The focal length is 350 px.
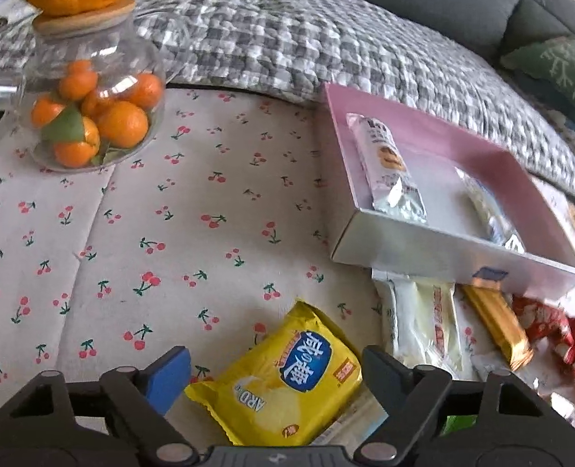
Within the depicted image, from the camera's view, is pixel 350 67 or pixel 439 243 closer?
pixel 439 243

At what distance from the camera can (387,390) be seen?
11.0cm

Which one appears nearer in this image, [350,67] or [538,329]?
[538,329]

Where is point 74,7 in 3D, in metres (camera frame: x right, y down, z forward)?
(-0.140, -0.160, 0.164)

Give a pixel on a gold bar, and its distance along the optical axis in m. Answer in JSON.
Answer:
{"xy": [495, 327], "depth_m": 0.220}

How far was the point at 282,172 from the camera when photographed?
0.938 ft

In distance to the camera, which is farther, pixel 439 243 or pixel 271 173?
pixel 271 173

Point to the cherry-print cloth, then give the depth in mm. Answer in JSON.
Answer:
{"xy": [102, 243], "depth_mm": 209}

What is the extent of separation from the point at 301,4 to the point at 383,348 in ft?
1.650

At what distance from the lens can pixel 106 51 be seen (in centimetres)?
20.9

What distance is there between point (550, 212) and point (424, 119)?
0.172m

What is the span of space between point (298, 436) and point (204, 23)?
0.390 metres

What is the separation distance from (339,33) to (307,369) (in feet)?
1.241

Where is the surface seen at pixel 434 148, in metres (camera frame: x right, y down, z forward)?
(0.171, -0.102, 0.370)

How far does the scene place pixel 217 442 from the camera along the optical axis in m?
0.150

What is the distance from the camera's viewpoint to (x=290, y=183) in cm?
28.0

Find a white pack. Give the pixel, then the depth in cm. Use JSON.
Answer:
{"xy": [423, 322], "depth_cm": 20.2}

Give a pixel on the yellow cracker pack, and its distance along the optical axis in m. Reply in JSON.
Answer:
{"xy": [279, 385], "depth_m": 0.156}

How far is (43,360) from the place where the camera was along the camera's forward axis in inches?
5.92

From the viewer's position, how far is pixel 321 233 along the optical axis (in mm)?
255

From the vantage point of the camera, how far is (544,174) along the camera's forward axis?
0.417 metres
